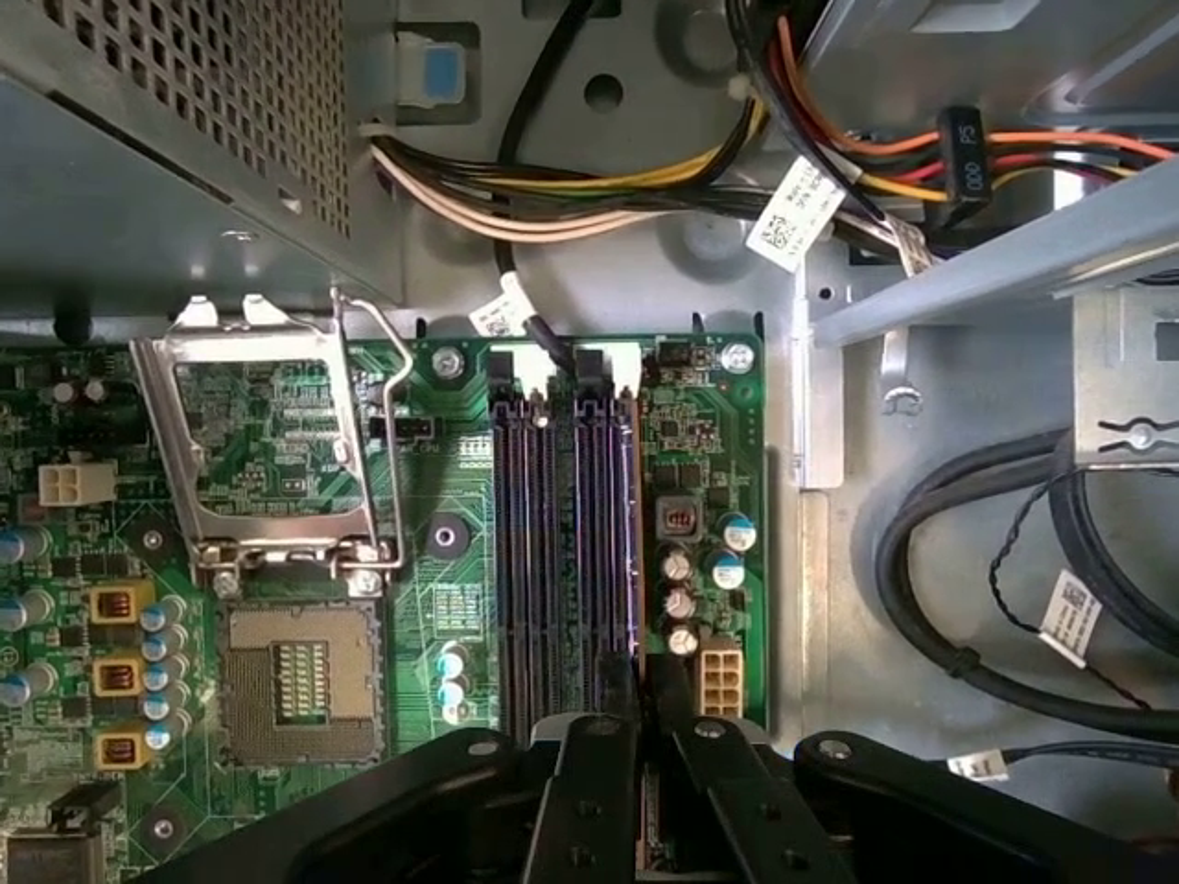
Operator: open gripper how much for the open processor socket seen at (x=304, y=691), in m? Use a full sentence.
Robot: The breadth of the open processor socket seen at (x=304, y=691) is about 0.040 metres.
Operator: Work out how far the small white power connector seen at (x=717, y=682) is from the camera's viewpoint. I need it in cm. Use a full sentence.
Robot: The small white power connector seen at (x=717, y=682) has a depth from the camera of 17.2 centimetres.
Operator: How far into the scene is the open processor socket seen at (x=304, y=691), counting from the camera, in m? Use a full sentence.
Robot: From the viewpoint of this photo, the open processor socket seen at (x=304, y=691) is 0.183 metres away.
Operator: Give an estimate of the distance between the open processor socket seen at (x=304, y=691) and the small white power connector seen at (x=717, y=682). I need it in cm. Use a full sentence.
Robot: Measured point to point, the open processor socket seen at (x=304, y=691) and the small white power connector seen at (x=717, y=682) are 10.3 centimetres apart.
